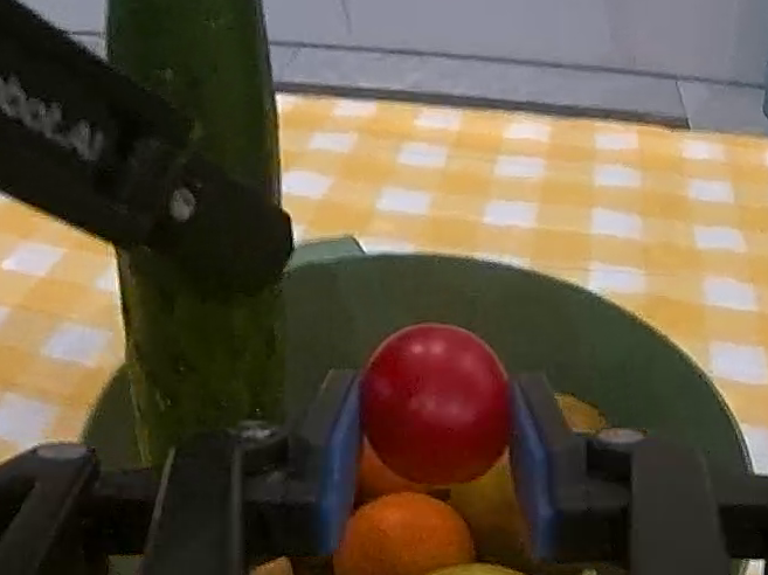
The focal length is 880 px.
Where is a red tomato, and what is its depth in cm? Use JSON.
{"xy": [435, 388], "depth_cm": 13.5}
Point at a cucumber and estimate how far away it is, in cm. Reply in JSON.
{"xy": [188, 34], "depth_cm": 16.0}
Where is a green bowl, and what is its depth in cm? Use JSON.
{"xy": [344, 298], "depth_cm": 31.8}
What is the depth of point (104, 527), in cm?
8.7
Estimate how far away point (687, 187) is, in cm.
53.9
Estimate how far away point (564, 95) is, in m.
1.675
